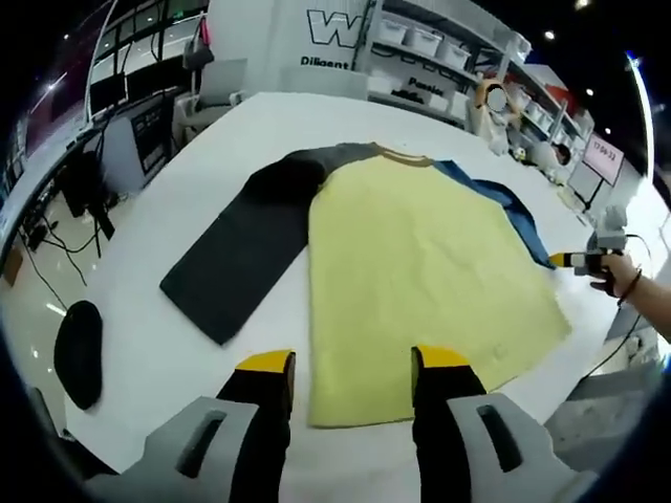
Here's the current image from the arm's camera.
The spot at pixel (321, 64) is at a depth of 1.833 m.
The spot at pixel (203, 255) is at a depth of 0.179 m.
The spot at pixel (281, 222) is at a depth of 0.224 m.
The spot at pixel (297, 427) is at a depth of 0.109 m.
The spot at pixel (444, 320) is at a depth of 0.178 m.
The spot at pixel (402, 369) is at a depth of 0.143 m.
